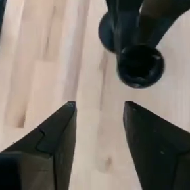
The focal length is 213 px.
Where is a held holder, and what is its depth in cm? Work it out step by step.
Position in the image: (139, 65)
Endpoints: (140, 44), (140, 88)
Span in the image = 88 − 44 = 44 px
True span ≈ 3.6 cm
Distance from the camera = focal length × true span / span in the image = 213 × 3.6 / 44 = 17.4 cm
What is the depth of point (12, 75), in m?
0.428
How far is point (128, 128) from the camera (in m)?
0.097
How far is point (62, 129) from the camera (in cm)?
7.3
